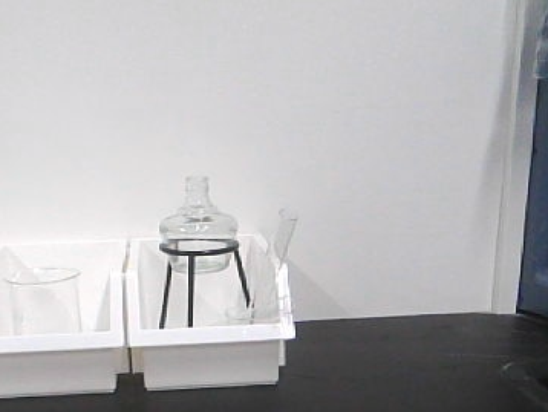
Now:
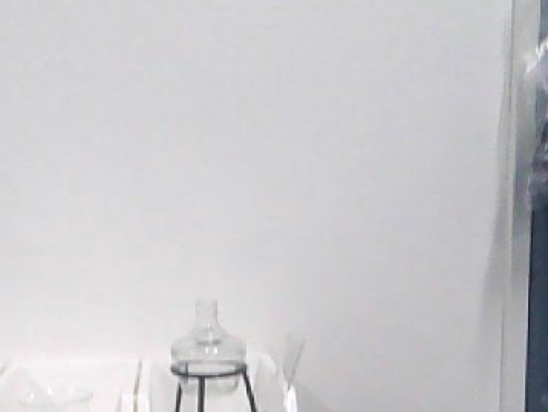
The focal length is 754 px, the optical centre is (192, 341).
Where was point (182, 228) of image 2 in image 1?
[172, 98]
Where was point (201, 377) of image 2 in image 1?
[191, 255]
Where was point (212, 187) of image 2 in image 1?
[202, 52]
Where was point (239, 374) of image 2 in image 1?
[230, 252]
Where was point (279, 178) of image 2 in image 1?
[274, 42]
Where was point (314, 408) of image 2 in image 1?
[306, 286]
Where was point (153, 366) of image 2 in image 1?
[142, 245]
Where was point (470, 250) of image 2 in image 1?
[472, 122]
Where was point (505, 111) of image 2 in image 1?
out of view
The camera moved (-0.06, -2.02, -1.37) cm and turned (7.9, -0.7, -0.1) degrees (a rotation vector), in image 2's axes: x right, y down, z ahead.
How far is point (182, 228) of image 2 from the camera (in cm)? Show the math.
Match in image 1: (172, 98)
Lens distortion: small
Without the rotation = (172, 98) rotated by (-7.9, 0.7, 0.1) degrees = (182, 209)
Shift in y = 209 − 228 = -19 px
Pixels from centre = 209 − 341 = -132 px
Depth = (focal length × move down − pixels from centre × move ahead) / shift = (754 × (-2.02) − (-132) × (-1.37)) / (-19) = (-1523.08 − 180.84) / (-19) = -1703.92 / (-19) = 89.7 cm
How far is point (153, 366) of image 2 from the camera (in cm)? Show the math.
Match in image 1: (142, 245)
Lens distortion: small
Without the rotation = (142, 245) rotated by (-7.9, 0.7, 0.1) degrees = (152, 349)
Shift in y = 349 − 366 = -17 px
Pixels from centre = 349 − 341 = 8 px
Depth = (focal length × move down − pixels from centre × move ahead) / shift = (754 × (-2.02) − 8 × (-1.37)) / (-17) = (-1523.08 − (-10.96)) / (-17) = -1512.12 / (-17) = 88.9 cm
